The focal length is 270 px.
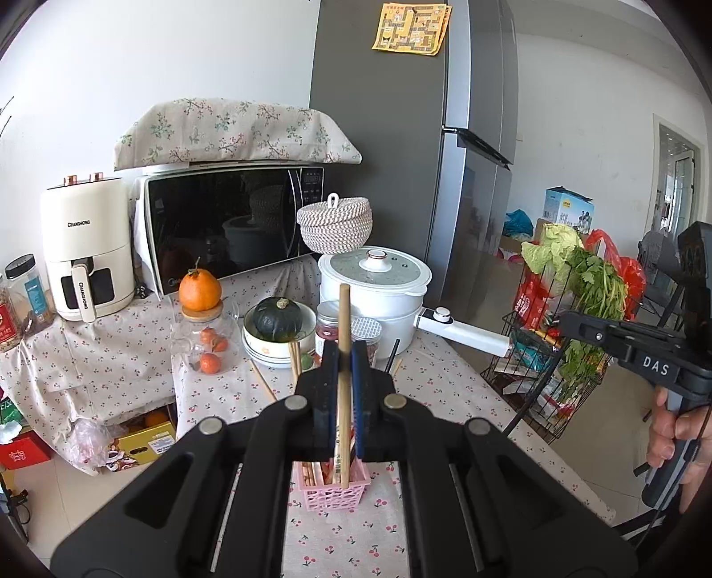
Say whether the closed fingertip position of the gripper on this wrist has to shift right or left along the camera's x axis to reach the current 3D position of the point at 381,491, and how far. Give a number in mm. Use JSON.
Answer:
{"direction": "right", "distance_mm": 53}

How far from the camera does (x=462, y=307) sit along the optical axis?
1.035m

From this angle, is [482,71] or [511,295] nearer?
[482,71]

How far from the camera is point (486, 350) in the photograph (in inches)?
18.74

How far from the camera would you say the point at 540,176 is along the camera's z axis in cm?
210.0

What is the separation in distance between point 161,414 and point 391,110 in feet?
3.466

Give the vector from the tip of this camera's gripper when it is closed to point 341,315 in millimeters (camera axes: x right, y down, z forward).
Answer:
(-1, -16, 9)

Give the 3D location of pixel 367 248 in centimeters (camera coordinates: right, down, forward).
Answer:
(5.6, -7.5, 65.5)

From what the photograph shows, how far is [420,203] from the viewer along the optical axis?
0.716 meters

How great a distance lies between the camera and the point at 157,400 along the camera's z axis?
20.19 inches

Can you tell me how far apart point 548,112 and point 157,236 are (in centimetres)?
324.1

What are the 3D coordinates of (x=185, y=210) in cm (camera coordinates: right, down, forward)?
(-31.3, -13.6, 46.4)

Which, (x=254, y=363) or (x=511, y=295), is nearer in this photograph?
(x=254, y=363)

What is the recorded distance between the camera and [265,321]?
0.500 meters

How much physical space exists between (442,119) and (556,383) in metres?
0.705

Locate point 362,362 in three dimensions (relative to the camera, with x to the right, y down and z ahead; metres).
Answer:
(0.007, 0.031, 0.100)

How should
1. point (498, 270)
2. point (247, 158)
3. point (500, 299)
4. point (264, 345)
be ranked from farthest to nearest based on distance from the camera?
1. point (498, 270)
2. point (500, 299)
3. point (247, 158)
4. point (264, 345)

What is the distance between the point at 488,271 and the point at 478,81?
983 mm

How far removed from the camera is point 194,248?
0.507 meters

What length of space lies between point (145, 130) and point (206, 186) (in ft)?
0.601

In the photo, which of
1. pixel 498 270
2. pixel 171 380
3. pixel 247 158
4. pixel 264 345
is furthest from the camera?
pixel 498 270

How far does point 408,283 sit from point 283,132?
1.393 ft

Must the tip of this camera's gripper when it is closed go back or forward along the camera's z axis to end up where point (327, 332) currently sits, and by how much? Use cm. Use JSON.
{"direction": "forward", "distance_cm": 32.3}

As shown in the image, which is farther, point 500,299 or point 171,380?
point 500,299

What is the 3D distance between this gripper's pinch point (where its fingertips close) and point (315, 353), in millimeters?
383

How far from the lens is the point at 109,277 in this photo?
0.419 meters

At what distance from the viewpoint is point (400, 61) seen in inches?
23.58
